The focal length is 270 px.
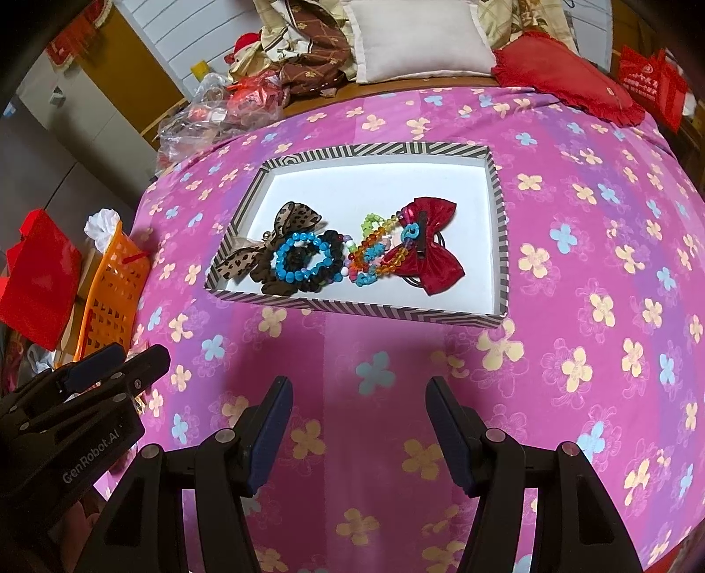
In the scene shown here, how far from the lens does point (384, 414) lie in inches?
8.97

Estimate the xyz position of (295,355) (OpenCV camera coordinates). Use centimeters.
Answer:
(-6.1, 4.4, 27.2)

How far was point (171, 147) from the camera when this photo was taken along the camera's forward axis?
0.517 m

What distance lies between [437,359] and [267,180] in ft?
1.167

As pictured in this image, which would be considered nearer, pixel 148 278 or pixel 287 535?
pixel 287 535

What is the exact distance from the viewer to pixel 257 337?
11.57 inches

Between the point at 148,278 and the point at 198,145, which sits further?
the point at 198,145

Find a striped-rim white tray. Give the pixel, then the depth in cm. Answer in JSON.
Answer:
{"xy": [378, 185], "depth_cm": 32.2}

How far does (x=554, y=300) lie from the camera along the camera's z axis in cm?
21.7

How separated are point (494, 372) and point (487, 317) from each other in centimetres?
5.4

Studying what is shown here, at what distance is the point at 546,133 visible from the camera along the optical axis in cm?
29.6

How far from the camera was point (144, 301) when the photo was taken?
0.399 m

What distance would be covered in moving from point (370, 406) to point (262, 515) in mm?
172

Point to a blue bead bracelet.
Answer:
[304, 258]

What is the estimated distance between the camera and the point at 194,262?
0.385m

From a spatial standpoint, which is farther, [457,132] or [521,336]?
[457,132]

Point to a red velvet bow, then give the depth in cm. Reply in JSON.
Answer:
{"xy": [434, 251], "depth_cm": 25.2}

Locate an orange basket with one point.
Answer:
(115,290)

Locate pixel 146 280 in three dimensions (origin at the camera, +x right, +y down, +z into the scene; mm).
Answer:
(-413, -62, 420)

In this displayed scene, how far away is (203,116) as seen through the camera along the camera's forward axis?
56.8cm

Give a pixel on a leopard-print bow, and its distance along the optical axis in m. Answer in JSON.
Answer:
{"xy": [282, 233], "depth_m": 0.299}

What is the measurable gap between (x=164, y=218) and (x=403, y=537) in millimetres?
683
